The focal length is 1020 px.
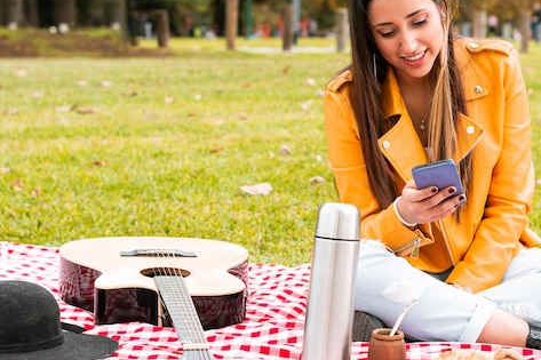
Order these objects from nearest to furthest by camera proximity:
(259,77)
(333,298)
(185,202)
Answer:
(333,298) < (185,202) < (259,77)

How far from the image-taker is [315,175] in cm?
574

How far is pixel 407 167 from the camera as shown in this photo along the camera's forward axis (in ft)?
10.2

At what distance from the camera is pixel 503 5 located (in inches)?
1671

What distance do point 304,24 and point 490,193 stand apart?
4725 centimetres

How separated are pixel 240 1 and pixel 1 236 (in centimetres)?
3661

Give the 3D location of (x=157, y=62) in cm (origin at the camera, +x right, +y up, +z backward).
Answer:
(-171, 178, -1545)

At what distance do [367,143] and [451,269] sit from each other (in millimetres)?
487

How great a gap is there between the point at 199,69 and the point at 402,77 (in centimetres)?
1044

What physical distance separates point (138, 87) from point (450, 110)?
7.90m

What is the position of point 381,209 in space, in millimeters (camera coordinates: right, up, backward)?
(346, -93, -3191)

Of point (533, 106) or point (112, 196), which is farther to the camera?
point (533, 106)

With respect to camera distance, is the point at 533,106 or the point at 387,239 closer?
the point at 387,239

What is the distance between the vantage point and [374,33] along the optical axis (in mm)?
3073

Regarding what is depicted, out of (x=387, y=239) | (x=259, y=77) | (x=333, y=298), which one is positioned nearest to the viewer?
(x=333, y=298)

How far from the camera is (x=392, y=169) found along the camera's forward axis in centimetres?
317

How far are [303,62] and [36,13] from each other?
1880cm

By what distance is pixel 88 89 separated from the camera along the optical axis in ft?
34.2

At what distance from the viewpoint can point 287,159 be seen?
246 inches

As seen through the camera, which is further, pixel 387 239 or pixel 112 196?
pixel 112 196

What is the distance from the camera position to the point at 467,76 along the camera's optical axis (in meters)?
3.22

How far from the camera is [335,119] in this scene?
323cm

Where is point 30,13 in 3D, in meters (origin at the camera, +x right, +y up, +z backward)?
(-7.58, 5.27, -32.32)
